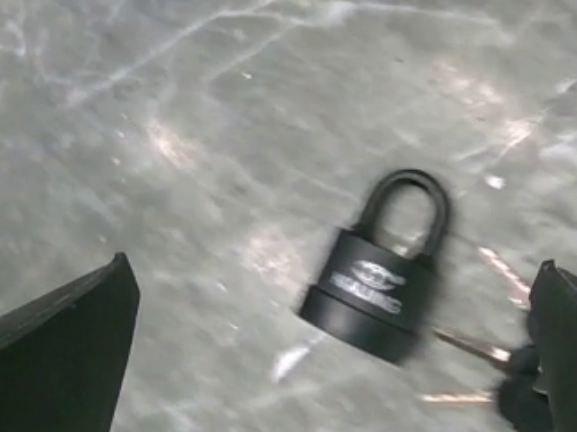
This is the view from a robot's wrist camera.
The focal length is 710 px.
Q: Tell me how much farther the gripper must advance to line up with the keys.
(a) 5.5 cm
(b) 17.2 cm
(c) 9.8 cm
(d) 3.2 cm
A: (a) 5.5 cm
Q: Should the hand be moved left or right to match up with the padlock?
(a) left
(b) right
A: (b) right
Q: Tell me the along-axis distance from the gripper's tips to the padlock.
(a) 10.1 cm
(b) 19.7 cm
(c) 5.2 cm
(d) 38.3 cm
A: (a) 10.1 cm
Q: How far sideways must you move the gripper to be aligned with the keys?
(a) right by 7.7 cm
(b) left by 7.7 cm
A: (a) right by 7.7 cm
